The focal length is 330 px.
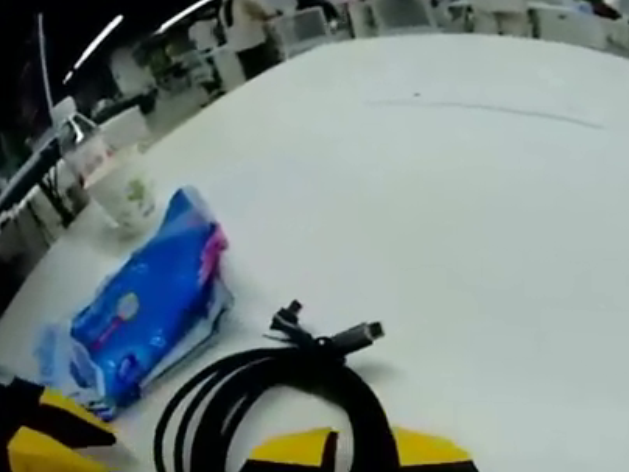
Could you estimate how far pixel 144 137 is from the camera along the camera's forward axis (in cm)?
174.3

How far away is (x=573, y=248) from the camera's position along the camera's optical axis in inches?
6.10

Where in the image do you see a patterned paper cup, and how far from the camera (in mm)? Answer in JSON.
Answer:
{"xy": [128, 197], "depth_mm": 301}

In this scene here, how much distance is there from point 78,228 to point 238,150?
1.031 ft

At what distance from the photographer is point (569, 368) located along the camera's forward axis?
10.9 cm

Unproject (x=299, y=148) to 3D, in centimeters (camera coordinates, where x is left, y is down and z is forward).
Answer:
(1.7, -9.5, 35.1)

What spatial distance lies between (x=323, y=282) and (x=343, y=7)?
3419 millimetres

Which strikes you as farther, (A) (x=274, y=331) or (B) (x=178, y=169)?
(B) (x=178, y=169)

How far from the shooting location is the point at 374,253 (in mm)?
202

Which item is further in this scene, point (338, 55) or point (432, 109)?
point (338, 55)

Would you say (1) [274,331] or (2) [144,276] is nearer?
(1) [274,331]

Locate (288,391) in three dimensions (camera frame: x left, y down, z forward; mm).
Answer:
(14, 76, 149)

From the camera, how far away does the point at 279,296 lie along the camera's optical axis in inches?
7.83

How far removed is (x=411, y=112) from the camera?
35.0 centimetres

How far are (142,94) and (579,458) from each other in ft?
16.605

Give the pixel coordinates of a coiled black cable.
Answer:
[212, 407]

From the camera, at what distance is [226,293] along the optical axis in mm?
178

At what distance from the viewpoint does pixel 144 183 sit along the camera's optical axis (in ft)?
1.034

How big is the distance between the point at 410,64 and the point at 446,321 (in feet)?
1.718
